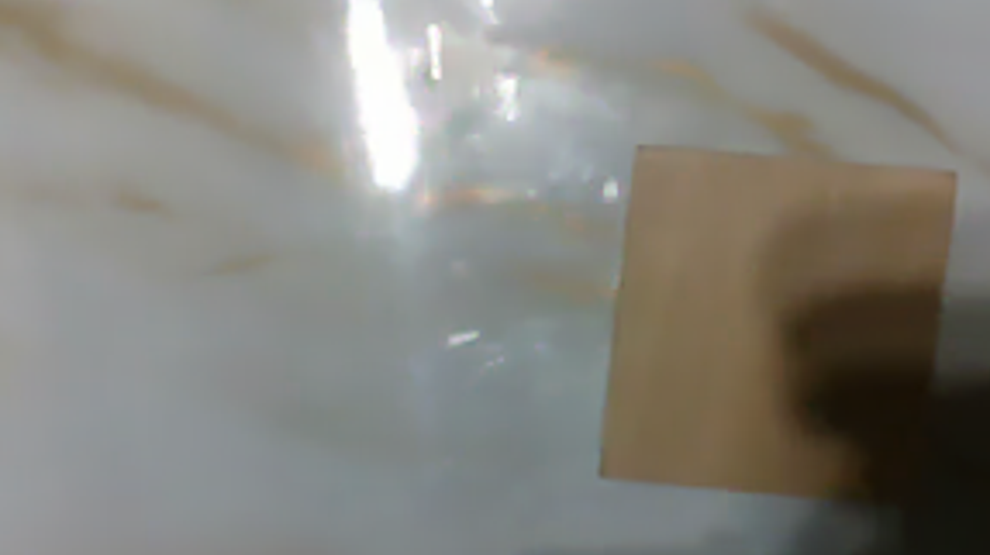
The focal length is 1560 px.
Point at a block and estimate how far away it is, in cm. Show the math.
Location: (777, 336)
Endpoints: (761, 489), (794, 160)
Span in the image = √((794 − 761)² + (489 − 160)²) = 331 px
Actual span ≈ 5.8 cm
Distance = focal length × actual span / span in the image = 1560 × 5.8 / 331 = 27.3 cm
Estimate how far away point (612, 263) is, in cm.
33.0
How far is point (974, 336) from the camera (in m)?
0.332
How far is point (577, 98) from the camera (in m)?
0.327
